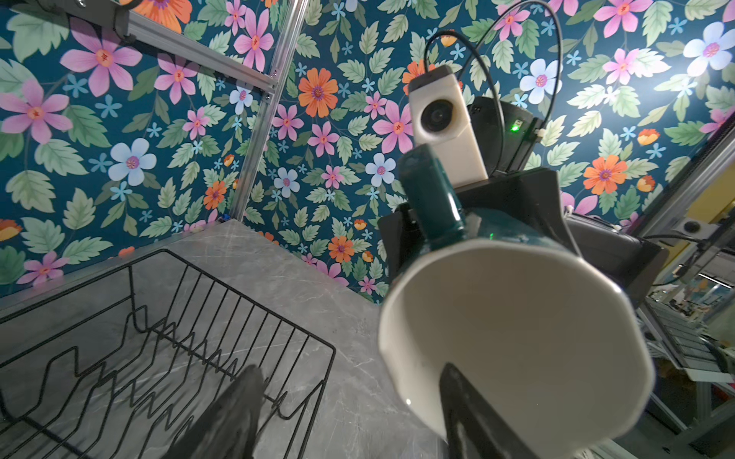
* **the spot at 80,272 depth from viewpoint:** 46.4 centimeters
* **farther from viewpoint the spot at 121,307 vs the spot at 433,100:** the spot at 121,307
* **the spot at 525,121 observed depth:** 25.1 centimeters
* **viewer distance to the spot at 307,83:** 74.1 centimeters
